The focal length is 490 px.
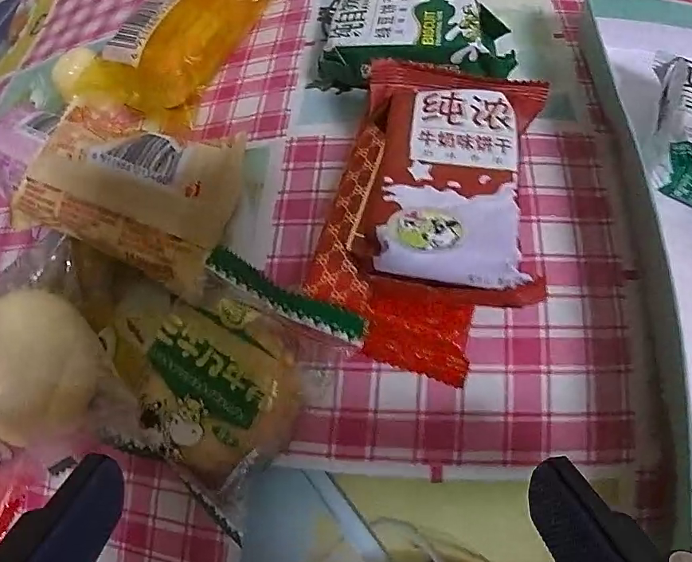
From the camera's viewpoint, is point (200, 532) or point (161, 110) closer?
point (200, 532)

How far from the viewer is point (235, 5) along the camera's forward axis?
20.9cm

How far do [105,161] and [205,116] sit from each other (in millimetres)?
68

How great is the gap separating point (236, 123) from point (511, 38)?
0.424 ft

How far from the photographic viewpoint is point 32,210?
165mm

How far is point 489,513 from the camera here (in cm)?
12.2

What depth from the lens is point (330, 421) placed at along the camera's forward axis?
0.467 feet

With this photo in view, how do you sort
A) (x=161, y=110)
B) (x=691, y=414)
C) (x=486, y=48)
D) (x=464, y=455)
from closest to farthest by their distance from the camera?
(x=691, y=414), (x=464, y=455), (x=486, y=48), (x=161, y=110)

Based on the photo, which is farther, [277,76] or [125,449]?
[277,76]

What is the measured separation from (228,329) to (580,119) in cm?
15.1

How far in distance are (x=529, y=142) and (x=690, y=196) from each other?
63 millimetres

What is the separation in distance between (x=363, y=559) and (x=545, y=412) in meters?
0.067

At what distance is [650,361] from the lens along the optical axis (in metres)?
0.129

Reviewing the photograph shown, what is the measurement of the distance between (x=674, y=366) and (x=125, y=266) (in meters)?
0.193

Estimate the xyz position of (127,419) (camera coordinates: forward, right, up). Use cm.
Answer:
(13.4, -6.6, -4.1)

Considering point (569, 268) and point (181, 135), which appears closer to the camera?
point (569, 268)

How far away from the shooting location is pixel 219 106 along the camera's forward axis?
0.210m

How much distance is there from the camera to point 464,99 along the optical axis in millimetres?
139

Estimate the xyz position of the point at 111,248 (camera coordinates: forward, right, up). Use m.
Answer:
(0.161, -0.084, 0.012)

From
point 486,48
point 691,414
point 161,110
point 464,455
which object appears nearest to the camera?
point 691,414

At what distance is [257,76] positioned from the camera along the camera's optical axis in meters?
0.212

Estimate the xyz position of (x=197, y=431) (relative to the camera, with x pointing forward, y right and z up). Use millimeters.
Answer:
(127, -41, -41)

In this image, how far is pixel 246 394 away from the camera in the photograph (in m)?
0.128
